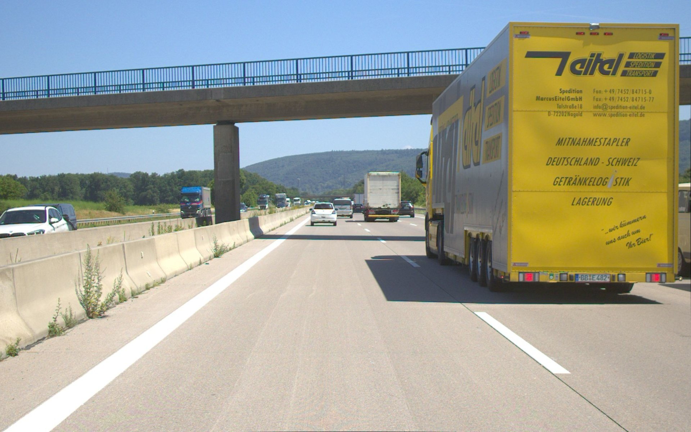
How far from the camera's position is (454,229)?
28.1m

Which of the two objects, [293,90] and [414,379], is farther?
[293,90]

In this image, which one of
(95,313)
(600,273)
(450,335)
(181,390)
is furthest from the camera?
(600,273)

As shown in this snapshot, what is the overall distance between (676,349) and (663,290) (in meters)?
8.35

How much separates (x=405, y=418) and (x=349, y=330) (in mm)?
5807

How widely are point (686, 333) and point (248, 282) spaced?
10.2m

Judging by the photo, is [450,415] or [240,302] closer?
[450,415]

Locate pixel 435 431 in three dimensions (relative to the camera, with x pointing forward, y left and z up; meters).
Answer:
(8.19, -0.61, -1.45)

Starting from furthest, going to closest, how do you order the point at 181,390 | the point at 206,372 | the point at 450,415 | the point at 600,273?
the point at 600,273 > the point at 206,372 > the point at 181,390 > the point at 450,415

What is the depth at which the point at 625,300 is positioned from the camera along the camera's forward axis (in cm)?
1905

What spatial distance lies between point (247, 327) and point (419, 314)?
2757 millimetres

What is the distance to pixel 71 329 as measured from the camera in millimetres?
13823

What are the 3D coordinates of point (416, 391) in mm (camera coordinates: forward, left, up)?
(9776, -581, -1420)

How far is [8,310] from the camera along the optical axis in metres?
12.3

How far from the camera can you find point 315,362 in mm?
11543

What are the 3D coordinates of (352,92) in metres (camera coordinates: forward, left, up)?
(50.26, -0.38, 4.82)

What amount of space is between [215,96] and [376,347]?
39.7 metres

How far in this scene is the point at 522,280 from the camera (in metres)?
17.5

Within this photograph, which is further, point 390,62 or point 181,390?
point 390,62

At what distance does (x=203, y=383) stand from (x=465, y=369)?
2.43 metres

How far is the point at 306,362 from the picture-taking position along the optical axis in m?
11.6

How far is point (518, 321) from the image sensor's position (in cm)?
1557

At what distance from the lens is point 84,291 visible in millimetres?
15846
